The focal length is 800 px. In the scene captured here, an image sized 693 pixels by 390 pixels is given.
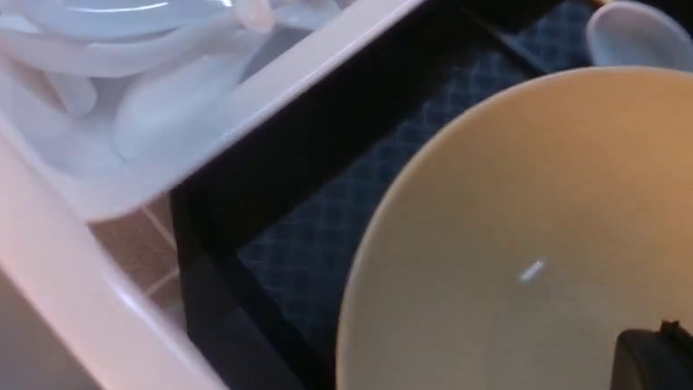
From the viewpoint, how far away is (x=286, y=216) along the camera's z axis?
37.4cm

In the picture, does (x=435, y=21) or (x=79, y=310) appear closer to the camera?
(x=79, y=310)

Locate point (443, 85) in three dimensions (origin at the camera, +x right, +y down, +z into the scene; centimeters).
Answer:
(4.8, -5.5, 39.9)

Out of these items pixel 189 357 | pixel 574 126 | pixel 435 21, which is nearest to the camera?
pixel 189 357

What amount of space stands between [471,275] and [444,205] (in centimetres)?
4.1

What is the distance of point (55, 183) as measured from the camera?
0.217m

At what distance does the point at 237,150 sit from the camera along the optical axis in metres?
0.379

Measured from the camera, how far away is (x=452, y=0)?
0.410 m

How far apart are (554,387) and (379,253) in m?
0.119

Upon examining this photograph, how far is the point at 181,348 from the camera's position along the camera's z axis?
0.670 ft

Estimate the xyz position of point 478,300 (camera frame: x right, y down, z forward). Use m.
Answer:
(0.057, 0.045, 0.342)

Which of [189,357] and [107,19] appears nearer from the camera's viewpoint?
[189,357]

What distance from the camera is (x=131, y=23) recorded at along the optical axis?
0.328 m

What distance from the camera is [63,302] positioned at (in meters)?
0.205

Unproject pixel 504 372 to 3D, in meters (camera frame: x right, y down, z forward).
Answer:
(0.069, 0.078, 0.350)

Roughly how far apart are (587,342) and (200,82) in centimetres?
20.6

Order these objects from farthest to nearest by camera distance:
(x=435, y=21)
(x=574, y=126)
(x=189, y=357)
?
1. (x=435, y=21)
2. (x=574, y=126)
3. (x=189, y=357)

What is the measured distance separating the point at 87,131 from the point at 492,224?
17.6cm

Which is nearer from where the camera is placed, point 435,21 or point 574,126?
point 574,126

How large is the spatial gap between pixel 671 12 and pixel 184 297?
0.288m

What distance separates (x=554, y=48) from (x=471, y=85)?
49 mm

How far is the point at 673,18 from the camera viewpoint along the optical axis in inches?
16.50

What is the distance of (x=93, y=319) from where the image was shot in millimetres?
205
